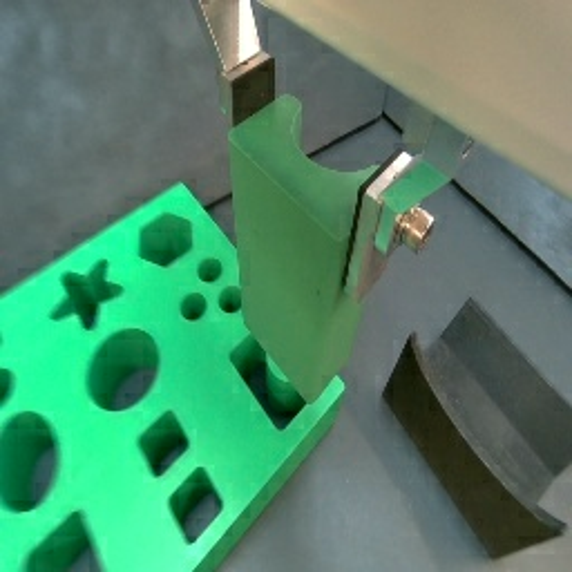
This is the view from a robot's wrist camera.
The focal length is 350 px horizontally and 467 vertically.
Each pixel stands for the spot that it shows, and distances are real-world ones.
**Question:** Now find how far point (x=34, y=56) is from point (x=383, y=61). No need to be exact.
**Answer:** 39 centimeters

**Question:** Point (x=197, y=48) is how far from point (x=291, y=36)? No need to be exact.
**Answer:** 12 centimeters

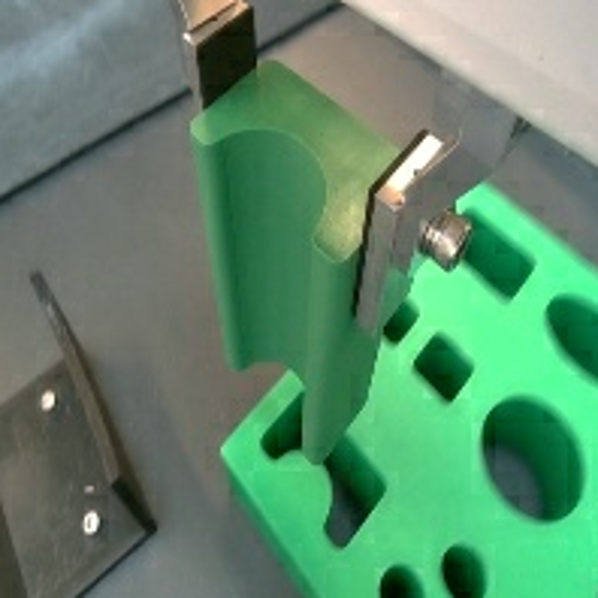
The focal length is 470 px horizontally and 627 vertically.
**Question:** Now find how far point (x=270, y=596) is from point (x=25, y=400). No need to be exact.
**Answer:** 20 centimeters

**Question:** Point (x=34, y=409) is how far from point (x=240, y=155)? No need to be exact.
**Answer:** 25 centimeters

